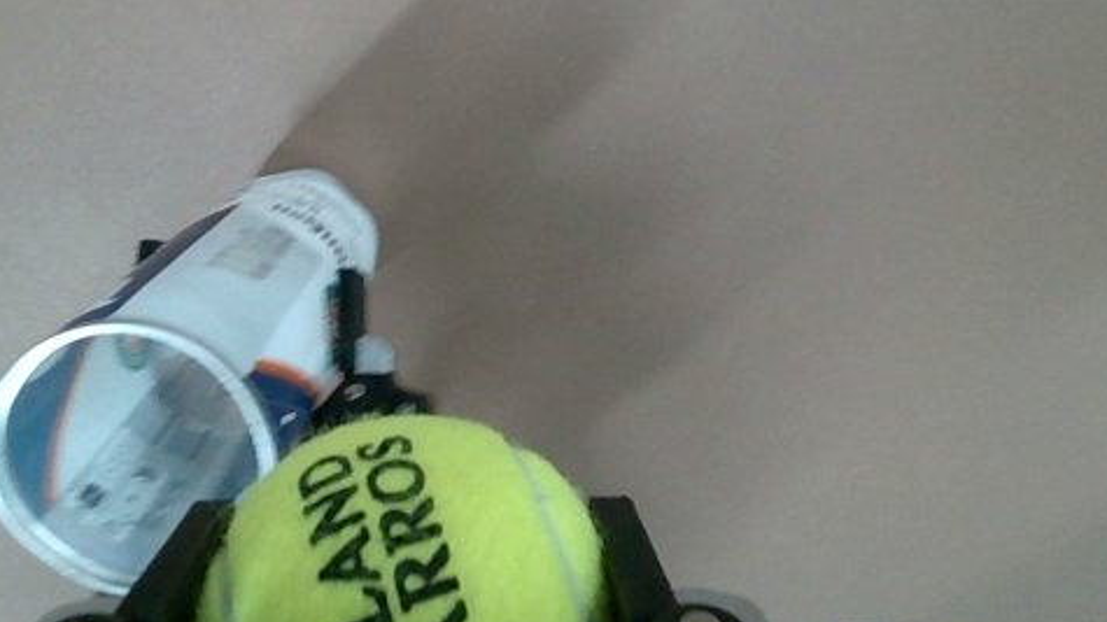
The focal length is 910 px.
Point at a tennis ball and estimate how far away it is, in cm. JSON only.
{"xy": [402, 609], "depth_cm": 11.5}
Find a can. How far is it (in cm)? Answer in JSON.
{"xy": [168, 399], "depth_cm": 30.7}
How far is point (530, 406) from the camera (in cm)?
45.4
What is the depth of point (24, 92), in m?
0.41
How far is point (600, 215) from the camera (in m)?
0.41
